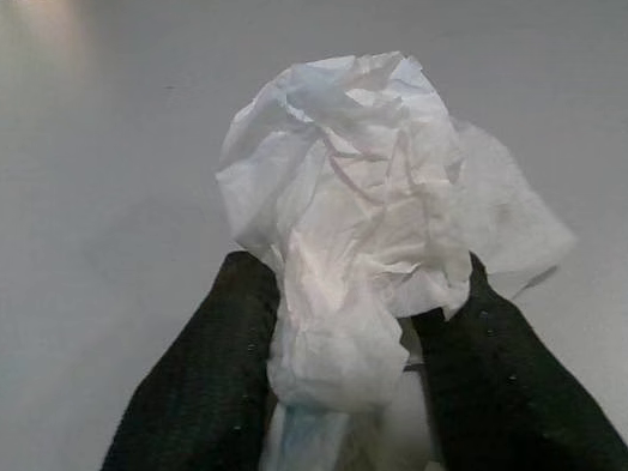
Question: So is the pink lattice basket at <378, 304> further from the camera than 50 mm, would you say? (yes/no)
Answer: Not visible.

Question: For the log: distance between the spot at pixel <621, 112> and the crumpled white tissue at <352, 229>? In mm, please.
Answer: 132

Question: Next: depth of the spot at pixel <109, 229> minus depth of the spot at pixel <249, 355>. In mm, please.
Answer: 82

